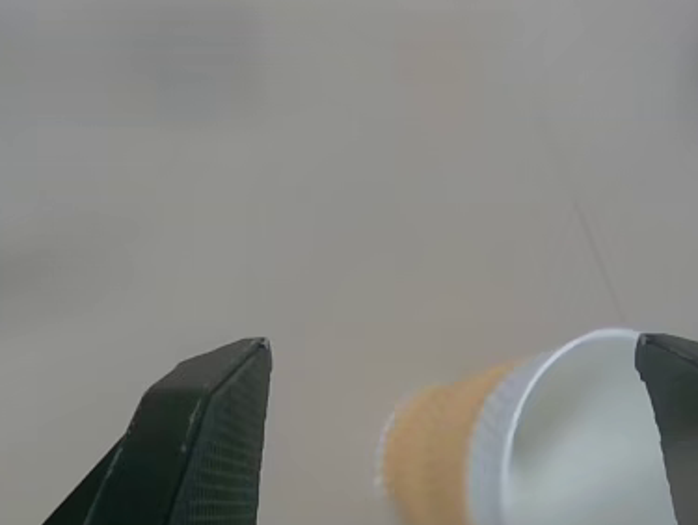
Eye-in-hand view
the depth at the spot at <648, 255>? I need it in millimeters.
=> Roughly 308 mm.
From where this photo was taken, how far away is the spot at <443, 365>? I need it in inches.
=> Roughly 10.1 in.
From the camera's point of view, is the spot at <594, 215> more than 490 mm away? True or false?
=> False.
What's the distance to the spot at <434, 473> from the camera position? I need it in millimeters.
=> Roughly 202 mm.
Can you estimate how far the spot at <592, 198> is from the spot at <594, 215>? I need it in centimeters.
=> Roughly 0.7 cm.
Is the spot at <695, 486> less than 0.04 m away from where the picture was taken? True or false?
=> False.
